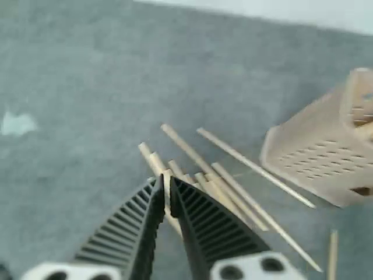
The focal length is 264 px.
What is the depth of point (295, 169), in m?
0.322
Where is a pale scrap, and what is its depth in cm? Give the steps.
Position in the image: (17, 122)
Endpoints: (18, 136), (19, 114)
Size in the image = √((19 − 18)² + (136 − 114)²) = 22 px
Actual size ≈ 2.3 cm
Depth = focal length × actual size ÷ size in the image = 264 × 2.3 ÷ 22 = 27.6 cm
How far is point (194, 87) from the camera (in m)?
0.327
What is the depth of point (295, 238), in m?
0.329
